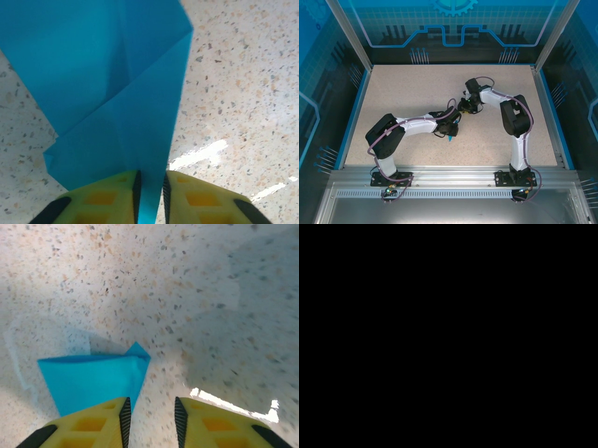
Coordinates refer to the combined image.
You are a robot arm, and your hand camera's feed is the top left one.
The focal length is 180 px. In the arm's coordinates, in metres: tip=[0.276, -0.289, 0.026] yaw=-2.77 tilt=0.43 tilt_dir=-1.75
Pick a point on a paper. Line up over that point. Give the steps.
Paper: pixel (107, 93)
Going straight down, the gripper lands at: (150, 175)
Offset right in the picture ~ -0.021 m
Offset up in the picture ~ 0.043 m
Picture right, in the arm's axes = (cos(yaw), sin(yaw)) = (cos(-2.77), sin(-2.77)) = (-0.932, -0.363)
Picture up, in the arm's axes = (-sin(yaw), cos(yaw)) = (0.363, -0.932)
Move = offset right * picture right + offset up * picture up = -0.021 * (-0.932, -0.363) + 0.043 * (0.363, -0.932) = (0.035, -0.032) m
Goal = tip + move = (0.276, -0.289) + (0.035, -0.032) = (0.311, -0.321) m
Distance to move = sqrt(0.035**2 + (-0.032)**2) = 0.047 m
Lined up to begin with (within 0.02 m)? 0.047 >= 0.02, so no
